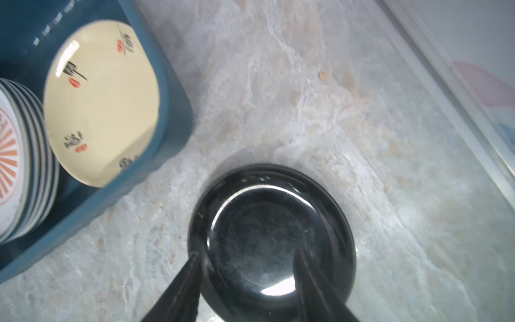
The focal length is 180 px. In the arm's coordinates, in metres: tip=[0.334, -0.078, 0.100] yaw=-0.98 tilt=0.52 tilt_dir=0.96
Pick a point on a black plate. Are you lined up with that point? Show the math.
Black plate: pixel (267, 237)
Spot straight below the gripper: (264, 217)
Gap right in the image ≈ 0.002 m
Gap up in the image ≈ -0.018 m
Image right, in the arm's axes = (cos(yaw), sin(yaw)) = (cos(-0.98), sin(-0.98)) = (0.557, -0.830)
Image up, in the arm's axes = (-sin(yaw), cos(yaw)) = (0.830, 0.557)
Move = gap right · image right + gap up · image up = 0.002 · (0.557, -0.830) + (-0.018) · (0.830, 0.557) = (-0.014, -0.012) m
Target = tip + move = (0.334, -0.078) + (-0.014, -0.012) = (0.320, -0.090) m
Distance to move = √((-0.014)² + (-0.012)²) = 0.018 m
Lined up (within 0.02 m)? 0.018 < 0.02, so yes
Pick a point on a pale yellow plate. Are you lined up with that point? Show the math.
Pale yellow plate: pixel (100, 102)
Spot straight below the gripper: (264, 217)
Gap right in the image ≈ -0.183 m
Gap up in the image ≈ 0.112 m
Image right, in the arm's axes = (cos(yaw), sin(yaw)) = (cos(-0.98), sin(-0.98)) = (0.557, -0.830)
Image up, in the arm's axes = (-sin(yaw), cos(yaw)) = (0.830, 0.557)
Move = gap right · image right + gap up · image up = -0.183 · (0.557, -0.830) + 0.112 · (0.830, 0.557) = (-0.009, 0.214) m
Target = tip + move = (0.334, -0.078) + (-0.009, 0.214) = (0.325, 0.136) m
Distance to move = √((-0.009)² + 0.214²) = 0.214 m
Lined up (within 0.02 m)? 0.214 ≥ 0.02, so no
